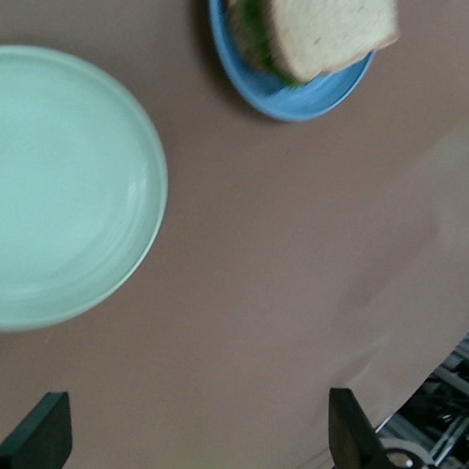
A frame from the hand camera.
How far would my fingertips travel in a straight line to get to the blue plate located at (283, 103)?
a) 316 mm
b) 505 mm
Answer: a
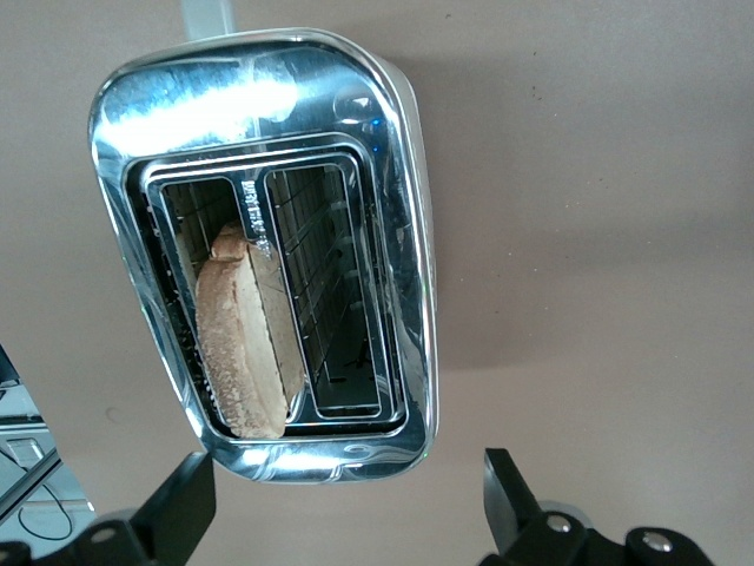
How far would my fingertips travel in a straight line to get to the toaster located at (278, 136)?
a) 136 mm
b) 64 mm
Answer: a
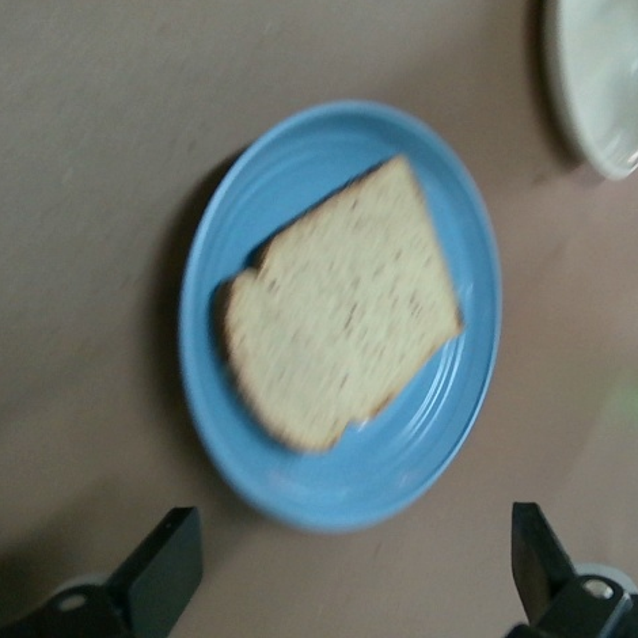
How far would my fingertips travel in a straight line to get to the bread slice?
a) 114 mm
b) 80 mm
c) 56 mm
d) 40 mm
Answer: a
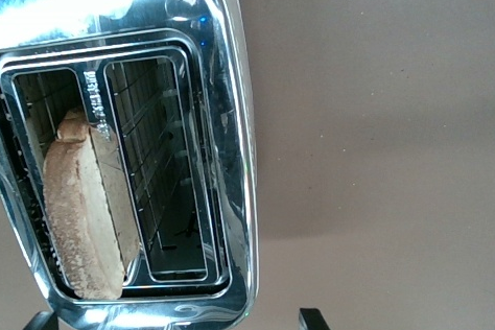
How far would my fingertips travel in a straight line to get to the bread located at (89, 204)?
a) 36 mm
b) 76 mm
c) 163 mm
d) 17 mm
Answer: b
